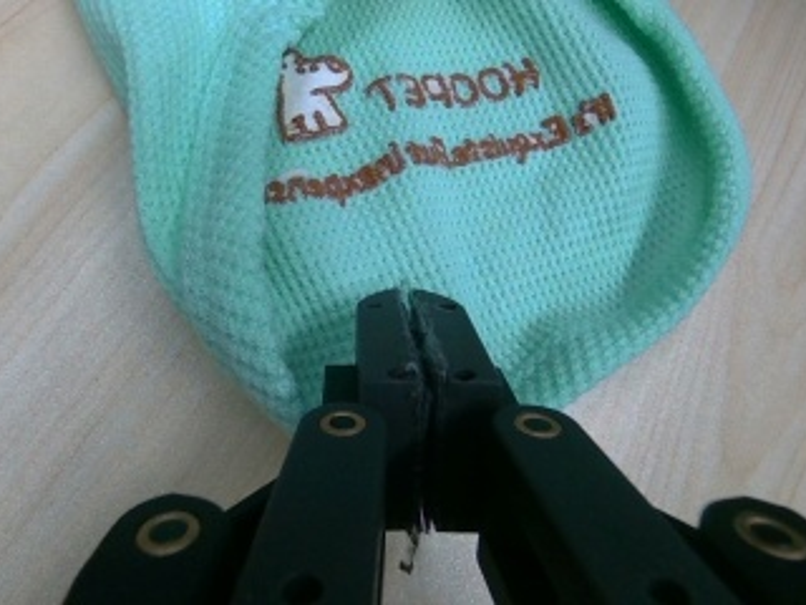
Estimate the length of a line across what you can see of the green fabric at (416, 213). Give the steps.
Physical size ~ 12.4 cm
Edges: (142, 213), (744, 213)
Apparent size = 744 - 142 = 602 px
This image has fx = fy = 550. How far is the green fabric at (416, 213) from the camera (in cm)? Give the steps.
Distance from the camera = focal length * physical size / apparent size = 550 * 12.4 / 602 = 11.3 cm
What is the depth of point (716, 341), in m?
0.129
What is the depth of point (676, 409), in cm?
12.3
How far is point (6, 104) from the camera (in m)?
0.116
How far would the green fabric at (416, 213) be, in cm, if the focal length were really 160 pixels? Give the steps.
Distance from the camera = focal length * physical size / apparent size = 160 * 12.4 / 602 = 3.3 cm
